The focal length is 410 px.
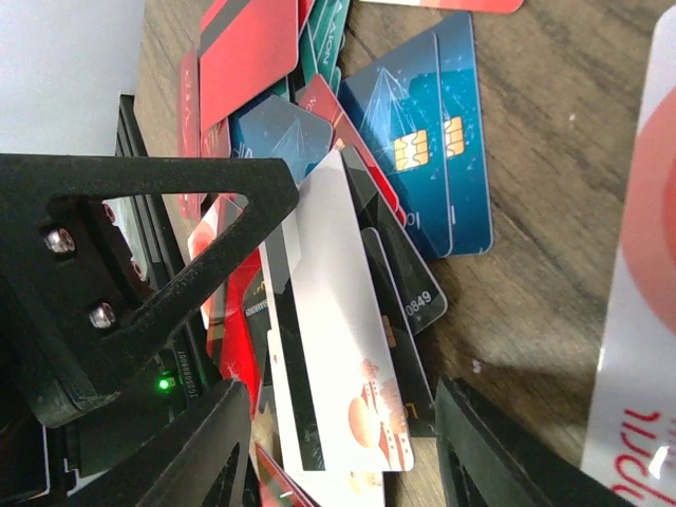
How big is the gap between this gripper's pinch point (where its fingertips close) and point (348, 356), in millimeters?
21

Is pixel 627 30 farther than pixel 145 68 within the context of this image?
No

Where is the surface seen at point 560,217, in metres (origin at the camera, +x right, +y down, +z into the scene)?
(0.042, -0.007, 0.076)

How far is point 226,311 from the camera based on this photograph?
0.604 feet

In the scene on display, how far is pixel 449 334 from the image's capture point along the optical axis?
0.099 meters

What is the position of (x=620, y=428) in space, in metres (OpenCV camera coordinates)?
(0.049, 0.030, 0.070)

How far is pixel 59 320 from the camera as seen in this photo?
96 mm

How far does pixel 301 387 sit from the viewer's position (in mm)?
134

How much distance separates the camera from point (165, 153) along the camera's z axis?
288mm

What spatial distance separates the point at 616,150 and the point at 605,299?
25 mm

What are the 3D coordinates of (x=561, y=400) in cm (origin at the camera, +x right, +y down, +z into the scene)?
(4.3, 2.8, 7.8)

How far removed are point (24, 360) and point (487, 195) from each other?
0.371 feet

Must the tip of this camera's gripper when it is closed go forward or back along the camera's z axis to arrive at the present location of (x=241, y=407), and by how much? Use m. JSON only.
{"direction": "back", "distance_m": 0.017}

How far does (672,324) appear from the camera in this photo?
0.063m

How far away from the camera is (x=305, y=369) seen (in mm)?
132

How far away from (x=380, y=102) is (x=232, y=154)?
8.5 centimetres

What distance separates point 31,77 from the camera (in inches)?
14.61

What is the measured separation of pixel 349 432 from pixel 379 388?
2.0 centimetres

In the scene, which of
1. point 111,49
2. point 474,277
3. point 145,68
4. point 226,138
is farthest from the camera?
point 111,49

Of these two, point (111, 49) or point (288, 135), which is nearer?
point (288, 135)

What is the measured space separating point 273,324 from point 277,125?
0.230ft

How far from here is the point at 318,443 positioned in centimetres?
12.7

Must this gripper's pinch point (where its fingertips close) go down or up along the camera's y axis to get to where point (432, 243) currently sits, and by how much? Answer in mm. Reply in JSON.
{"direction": "up", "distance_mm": 37}

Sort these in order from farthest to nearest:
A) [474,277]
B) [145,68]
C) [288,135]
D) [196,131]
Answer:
[145,68] → [196,131] → [288,135] → [474,277]

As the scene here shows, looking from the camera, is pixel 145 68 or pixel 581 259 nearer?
pixel 581 259

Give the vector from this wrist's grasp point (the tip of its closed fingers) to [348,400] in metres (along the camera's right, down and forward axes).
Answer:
(0.002, 0.007, 0.021)

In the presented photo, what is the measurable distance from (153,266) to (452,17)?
29.0 cm
